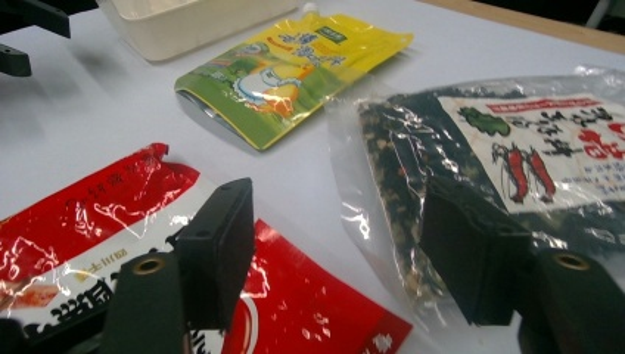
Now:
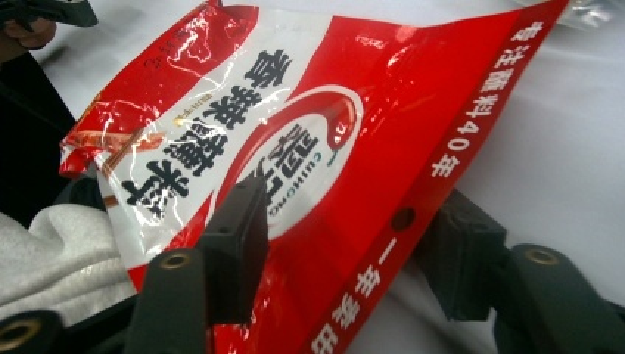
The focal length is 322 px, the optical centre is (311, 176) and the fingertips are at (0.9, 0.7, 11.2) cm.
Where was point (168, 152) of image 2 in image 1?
[56, 314]
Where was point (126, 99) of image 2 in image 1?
[29, 238]
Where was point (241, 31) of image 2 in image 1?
[176, 187]
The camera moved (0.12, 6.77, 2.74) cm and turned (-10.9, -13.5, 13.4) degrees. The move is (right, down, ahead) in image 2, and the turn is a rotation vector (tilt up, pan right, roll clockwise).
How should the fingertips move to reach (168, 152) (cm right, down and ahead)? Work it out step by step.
In image 1: (56, 314)
Lens distortion: small
Corrected for the turn = (56, 314) rotated by (10.9, 13.5, -13.4) degrees = (197, 271)
Shift in y = 271 - 152 = 119 px
Pixels from centre = 271 - 176 = 95 px
Depth = (focal length * move down - pixels from centre * move ahead) / shift = (322 * 6.77 - 95 * 2.74) / 119 = (2179.94 - 260.3) / 119 = 1919.64 / 119 = 16.1 cm
Right of the camera = (x - centre x) * depth / focal length = (168 - 311) * 16.1 / 322 = -7.2 cm
Down from the camera = (y - centre y) * depth / focal length = (152 - 176) * 16.1 / 322 = -1.2 cm
From the fingertips = (right, down, depth) - fingertips = (-7.2, -1.2, 16.1) - (0.9, 0.7, 11.2) = (-8.1, -1.9, 4.9) cm
Between the fingers? no
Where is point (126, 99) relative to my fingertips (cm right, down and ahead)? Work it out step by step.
In image 1: (29, 238)
Lens distortion: small
Corrected for the turn = (29, 238) rotated by (10.9, 13.5, -13.4) degrees = (158, 216)
Shift in y = 216 - 99 = 117 px
Pixels from centre = 216 - 176 = 40 px
Depth = (focal length * move down - pixels from centre * move ahead) / shift = (322 * 6.77 - 40 * 2.74) / 117 = (2179.94 - 109.6) / 117 = 2070.34 / 117 = 17.7 cm
Right of the camera = (x - centre x) * depth / focal length = (126 - 311) * 17.7 / 322 = -10.2 cm
Down from the camera = (y - centre y) * depth / focal length = (99 - 176) * 17.7 / 322 = -4.2 cm
From the fingertips = (right, down, depth) - fingertips = (-10.2, -4.2, 17.7) - (0.9, 0.7, 11.2) = (-11.1, -4.9, 6.5) cm
Between the fingers? no
